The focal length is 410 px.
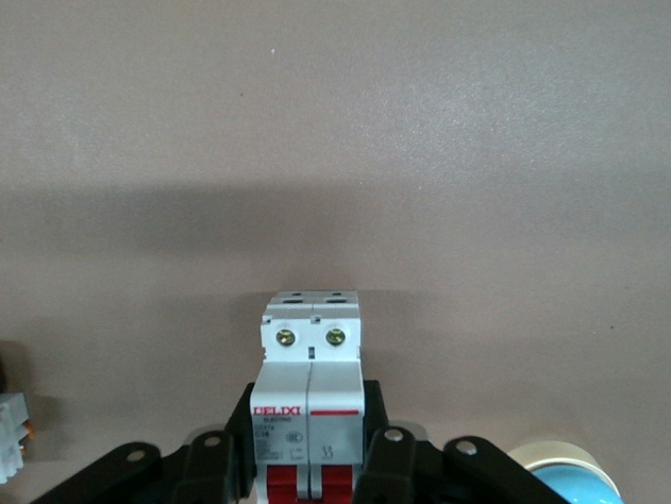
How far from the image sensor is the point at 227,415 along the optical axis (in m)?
0.202

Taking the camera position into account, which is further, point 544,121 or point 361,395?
point 544,121

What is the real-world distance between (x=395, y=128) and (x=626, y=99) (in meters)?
0.098

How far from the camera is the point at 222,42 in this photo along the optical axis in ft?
0.553

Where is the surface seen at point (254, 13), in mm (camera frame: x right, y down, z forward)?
(-33, -97, 166)

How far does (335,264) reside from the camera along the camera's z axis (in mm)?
186

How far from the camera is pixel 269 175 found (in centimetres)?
17.9

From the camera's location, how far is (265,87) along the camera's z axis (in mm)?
172

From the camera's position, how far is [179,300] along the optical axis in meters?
0.191

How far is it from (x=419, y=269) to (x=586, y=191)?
0.080 metres

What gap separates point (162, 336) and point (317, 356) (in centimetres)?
8.9

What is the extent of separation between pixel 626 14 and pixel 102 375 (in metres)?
0.280

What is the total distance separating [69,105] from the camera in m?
0.174

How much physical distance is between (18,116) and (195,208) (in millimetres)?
83

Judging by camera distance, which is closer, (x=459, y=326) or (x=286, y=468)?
(x=286, y=468)

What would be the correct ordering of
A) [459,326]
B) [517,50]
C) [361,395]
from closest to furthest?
[361,395]
[517,50]
[459,326]

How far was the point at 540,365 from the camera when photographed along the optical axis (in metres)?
0.194

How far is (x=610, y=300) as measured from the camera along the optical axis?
0.614ft

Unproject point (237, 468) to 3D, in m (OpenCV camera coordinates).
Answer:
(-0.028, 0.062, 0.117)

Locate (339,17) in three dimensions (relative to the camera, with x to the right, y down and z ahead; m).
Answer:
(0.002, -0.095, 0.166)

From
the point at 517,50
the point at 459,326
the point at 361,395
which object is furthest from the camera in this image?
the point at 459,326

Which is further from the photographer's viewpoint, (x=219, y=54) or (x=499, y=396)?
(x=499, y=396)

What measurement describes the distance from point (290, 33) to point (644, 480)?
0.272 metres
